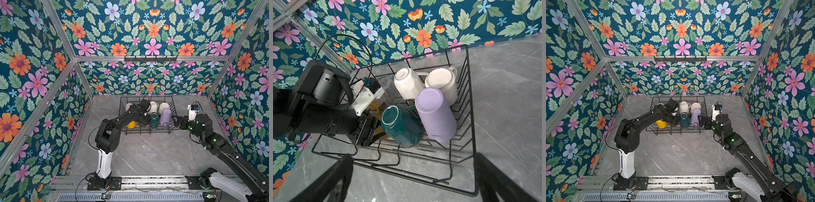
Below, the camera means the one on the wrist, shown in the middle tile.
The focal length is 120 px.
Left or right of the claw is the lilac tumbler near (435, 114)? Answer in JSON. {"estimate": "right"}
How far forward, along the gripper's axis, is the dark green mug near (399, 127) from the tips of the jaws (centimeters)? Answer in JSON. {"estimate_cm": 15.1}
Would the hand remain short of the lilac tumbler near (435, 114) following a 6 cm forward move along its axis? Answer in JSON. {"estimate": true}
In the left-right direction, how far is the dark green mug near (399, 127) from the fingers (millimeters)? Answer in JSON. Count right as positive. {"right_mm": -24}
